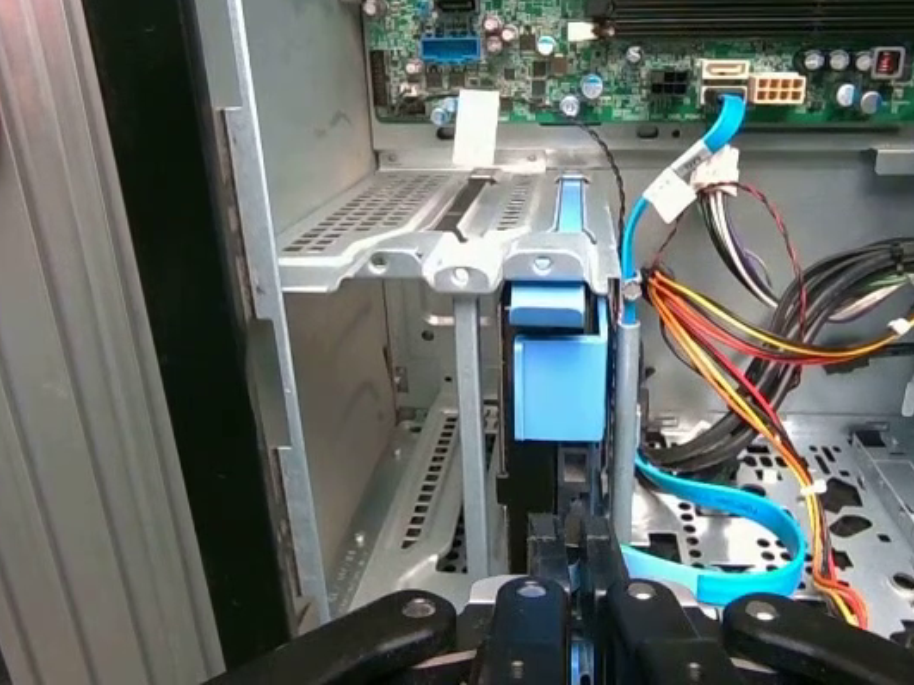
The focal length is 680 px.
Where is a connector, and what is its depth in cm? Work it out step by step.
Pixel: (775, 86)
Edge pixels: (749, 88), (804, 88)
Size in pixels = 804 - 749 = 55 px
Actual size ≈ 2.1 cm
Depth = focal length · actual size / size in pixels = 680 · 2.1 / 55 = 26.0 cm
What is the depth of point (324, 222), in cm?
20.6
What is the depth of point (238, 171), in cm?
13.6
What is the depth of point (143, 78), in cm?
12.4
